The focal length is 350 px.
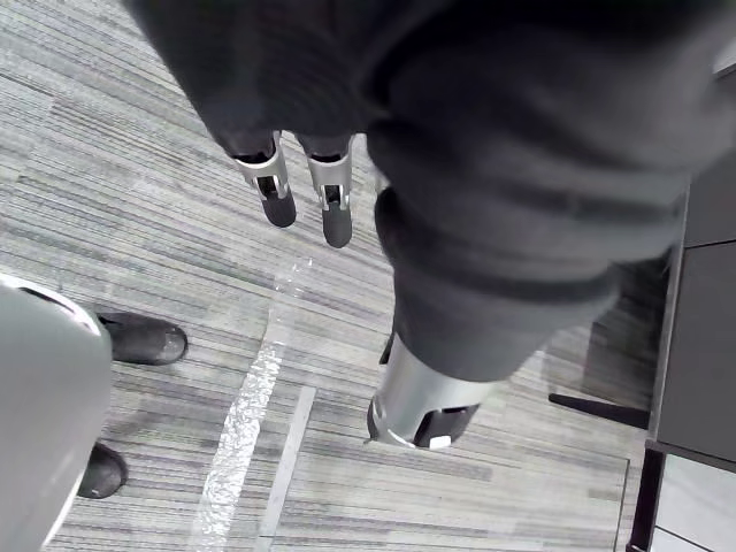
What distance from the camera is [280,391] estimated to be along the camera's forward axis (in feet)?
2.06

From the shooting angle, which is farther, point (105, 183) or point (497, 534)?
point (497, 534)

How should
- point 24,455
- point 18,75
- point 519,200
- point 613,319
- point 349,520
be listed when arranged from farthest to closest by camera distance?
point 613,319 → point 349,520 → point 18,75 → point 24,455 → point 519,200

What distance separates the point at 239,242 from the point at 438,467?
0.62m

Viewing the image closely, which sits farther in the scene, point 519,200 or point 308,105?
point 308,105

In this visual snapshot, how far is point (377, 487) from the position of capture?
699 mm

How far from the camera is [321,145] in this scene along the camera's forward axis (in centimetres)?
12.8

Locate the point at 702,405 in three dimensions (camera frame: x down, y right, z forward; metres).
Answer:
(0.209, 0.581, 0.623)

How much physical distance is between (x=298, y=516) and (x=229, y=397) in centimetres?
25.5

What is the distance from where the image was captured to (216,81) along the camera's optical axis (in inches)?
2.90

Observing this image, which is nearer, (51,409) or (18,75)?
(51,409)

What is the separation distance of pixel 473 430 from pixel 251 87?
84.6cm

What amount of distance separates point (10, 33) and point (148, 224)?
1.081ft

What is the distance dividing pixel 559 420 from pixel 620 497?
0.35 metres

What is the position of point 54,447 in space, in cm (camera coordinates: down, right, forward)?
(6.3, -12.7, 13.6)

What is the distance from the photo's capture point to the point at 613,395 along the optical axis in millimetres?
1001

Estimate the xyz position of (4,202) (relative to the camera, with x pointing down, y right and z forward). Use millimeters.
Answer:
(-120, -524, 482)

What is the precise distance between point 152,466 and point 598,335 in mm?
1079

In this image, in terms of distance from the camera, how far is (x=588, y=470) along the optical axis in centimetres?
94.6

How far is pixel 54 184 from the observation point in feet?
1.67

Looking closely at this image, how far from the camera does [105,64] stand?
1.773 feet

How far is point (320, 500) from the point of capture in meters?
0.65

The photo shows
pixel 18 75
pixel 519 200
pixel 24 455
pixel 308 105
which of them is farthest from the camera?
pixel 18 75
